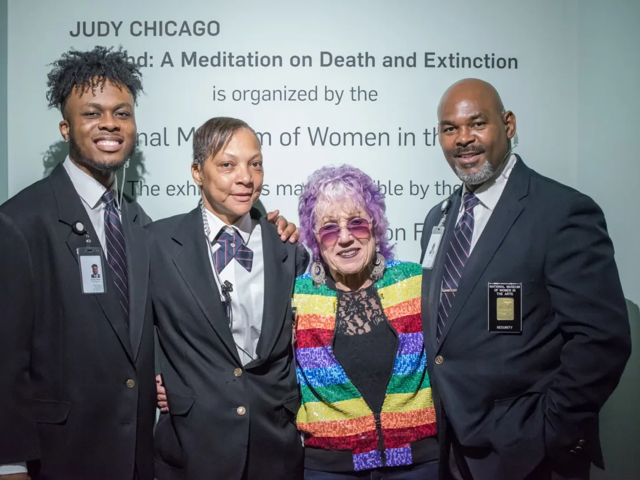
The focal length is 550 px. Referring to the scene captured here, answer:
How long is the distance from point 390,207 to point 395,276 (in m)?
0.83

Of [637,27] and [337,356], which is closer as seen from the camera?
[337,356]

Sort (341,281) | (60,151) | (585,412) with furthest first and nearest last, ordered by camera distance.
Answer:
(60,151) → (341,281) → (585,412)

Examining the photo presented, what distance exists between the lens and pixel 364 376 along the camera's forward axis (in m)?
2.31

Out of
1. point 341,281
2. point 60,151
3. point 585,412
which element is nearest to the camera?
point 585,412

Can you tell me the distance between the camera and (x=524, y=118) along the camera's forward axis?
3.25 metres

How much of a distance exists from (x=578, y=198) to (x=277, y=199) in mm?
1635

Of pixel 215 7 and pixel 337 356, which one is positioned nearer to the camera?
pixel 337 356

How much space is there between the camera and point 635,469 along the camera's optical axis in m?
3.26

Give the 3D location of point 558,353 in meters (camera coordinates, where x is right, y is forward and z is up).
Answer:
(0.98, 2.26, -0.47)

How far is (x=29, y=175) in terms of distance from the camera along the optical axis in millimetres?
3091

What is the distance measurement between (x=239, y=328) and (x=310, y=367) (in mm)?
376

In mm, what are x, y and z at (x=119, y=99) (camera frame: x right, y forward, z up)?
(-937, 2525, 657)

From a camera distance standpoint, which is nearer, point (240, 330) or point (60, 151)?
point (240, 330)

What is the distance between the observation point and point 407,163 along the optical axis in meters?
3.24

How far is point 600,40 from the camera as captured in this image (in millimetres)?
3215

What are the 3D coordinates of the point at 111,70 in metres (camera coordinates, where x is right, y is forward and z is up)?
(-0.98, 2.56, 0.80)

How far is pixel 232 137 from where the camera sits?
8.22 feet

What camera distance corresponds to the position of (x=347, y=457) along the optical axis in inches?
90.4

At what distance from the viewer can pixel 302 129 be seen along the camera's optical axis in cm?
320

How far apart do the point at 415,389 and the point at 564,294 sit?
0.72 metres

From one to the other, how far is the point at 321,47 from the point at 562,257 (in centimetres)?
183

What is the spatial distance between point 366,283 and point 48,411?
145 centimetres
